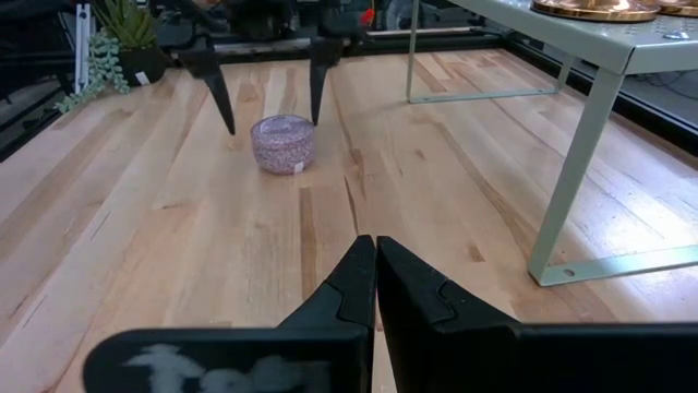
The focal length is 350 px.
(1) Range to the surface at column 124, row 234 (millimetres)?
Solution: Looks like 286 mm.
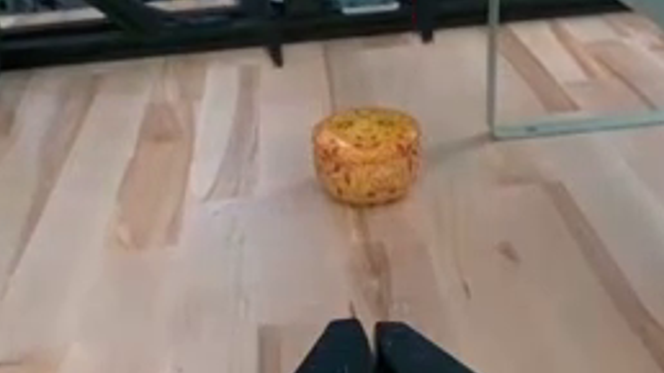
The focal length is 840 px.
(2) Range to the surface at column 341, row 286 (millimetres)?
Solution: Looks like 408 mm.
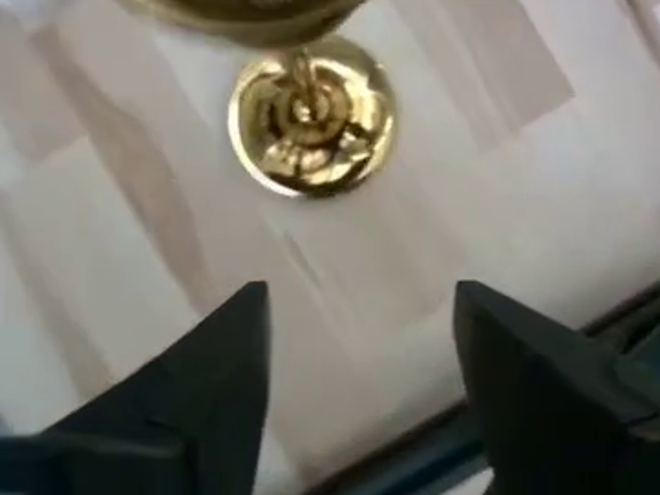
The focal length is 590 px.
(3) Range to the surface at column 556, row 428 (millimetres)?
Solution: Looks like 74 mm.
